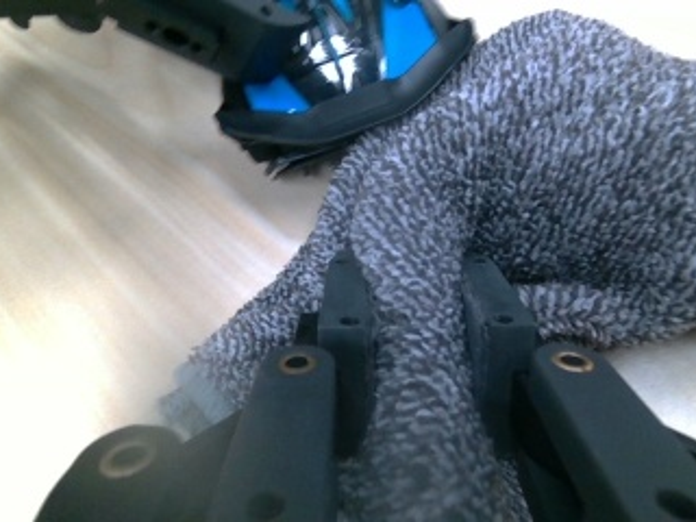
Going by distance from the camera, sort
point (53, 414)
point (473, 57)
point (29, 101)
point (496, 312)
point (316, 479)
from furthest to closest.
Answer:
point (29, 101) > point (53, 414) > point (473, 57) > point (496, 312) > point (316, 479)

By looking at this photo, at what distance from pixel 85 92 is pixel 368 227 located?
148 millimetres

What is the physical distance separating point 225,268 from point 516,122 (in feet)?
0.295

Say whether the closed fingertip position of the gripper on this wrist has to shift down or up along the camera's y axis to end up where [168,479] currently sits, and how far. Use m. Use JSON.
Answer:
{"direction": "down", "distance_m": 0.019}

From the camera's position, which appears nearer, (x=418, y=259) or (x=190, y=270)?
(x=418, y=259)

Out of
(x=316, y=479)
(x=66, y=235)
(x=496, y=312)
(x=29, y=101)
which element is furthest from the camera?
(x=29, y=101)

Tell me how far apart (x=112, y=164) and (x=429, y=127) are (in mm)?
122

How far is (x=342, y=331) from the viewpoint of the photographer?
7.2 centimetres

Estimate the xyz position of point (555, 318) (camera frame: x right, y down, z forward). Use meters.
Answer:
(0.040, 0.011, 0.090)

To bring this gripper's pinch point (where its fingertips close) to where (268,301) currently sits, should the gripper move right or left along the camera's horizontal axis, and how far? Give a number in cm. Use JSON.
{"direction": "left", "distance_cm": 3.2}

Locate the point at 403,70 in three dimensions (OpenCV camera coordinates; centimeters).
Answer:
(1.4, -4.8, 11.8)

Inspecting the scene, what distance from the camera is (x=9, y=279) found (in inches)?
6.10

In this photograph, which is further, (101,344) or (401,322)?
(101,344)

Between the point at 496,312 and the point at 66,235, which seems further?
the point at 66,235

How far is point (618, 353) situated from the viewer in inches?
3.60

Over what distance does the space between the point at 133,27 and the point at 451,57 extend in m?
0.074

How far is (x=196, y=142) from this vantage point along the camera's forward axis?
161mm

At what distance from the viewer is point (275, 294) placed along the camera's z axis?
0.111m

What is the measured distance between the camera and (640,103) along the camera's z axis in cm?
8.3

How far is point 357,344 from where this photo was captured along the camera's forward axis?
0.072 metres

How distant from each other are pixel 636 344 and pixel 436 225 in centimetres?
4.7

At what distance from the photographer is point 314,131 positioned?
11.2 centimetres

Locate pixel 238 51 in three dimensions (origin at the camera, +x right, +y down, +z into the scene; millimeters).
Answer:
(-27, -52, 117)

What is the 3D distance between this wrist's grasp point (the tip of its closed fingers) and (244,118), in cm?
5.6

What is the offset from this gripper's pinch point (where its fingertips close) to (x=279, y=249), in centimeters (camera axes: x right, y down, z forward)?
(-3.3, -1.0, 2.7)

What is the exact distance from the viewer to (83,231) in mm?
156

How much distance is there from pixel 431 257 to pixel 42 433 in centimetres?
11.9
